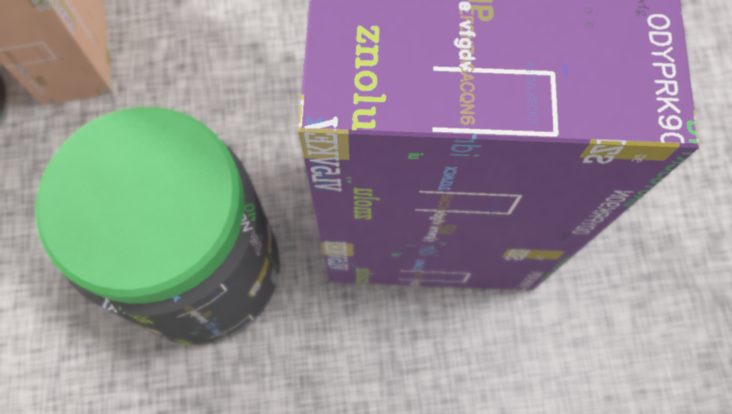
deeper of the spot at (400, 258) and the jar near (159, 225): spot at (400, 258)
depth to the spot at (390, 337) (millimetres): 315
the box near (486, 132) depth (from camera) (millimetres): 163
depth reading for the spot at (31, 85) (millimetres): 333
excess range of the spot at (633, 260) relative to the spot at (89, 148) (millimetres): 96
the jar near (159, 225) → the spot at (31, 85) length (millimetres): 160
